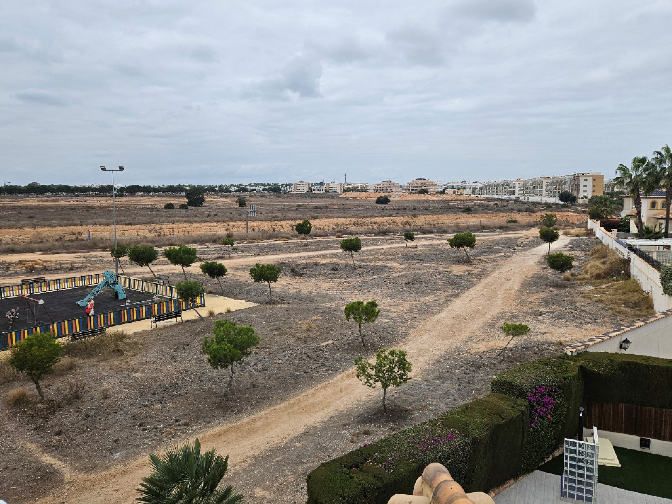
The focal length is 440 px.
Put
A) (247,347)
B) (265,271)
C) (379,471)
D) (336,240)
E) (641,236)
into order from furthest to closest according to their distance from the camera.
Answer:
(336,240), (641,236), (265,271), (247,347), (379,471)

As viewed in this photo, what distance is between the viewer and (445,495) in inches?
188

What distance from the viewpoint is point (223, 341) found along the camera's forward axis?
14.0 metres

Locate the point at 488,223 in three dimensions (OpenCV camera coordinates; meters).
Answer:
(26.01, -4.76, 75.83)

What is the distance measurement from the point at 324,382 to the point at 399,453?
803 centimetres

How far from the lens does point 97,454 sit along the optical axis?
36.4 feet

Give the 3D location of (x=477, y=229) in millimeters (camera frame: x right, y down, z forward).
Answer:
(22134, -3476, 69464)

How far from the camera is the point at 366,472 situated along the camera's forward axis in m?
7.37

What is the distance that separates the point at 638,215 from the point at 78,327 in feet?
160

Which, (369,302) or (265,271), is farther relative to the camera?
(265,271)

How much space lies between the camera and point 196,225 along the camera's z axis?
71986mm

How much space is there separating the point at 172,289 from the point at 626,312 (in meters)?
26.2

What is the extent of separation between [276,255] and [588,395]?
3501cm

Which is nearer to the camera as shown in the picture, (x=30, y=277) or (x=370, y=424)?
(x=370, y=424)

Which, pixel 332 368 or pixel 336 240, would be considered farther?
pixel 336 240

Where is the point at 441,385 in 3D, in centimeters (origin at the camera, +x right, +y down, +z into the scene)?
(362, 460, 1526)

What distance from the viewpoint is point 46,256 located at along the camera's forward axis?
4328 cm

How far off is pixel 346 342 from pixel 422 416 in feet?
23.3

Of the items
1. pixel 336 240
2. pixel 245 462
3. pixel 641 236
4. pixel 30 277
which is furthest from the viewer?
pixel 336 240

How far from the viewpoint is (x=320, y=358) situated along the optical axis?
58.6ft

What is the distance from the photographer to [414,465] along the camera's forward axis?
25.0 feet

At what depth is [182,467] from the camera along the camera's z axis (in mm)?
5898

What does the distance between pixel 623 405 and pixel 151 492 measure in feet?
38.9
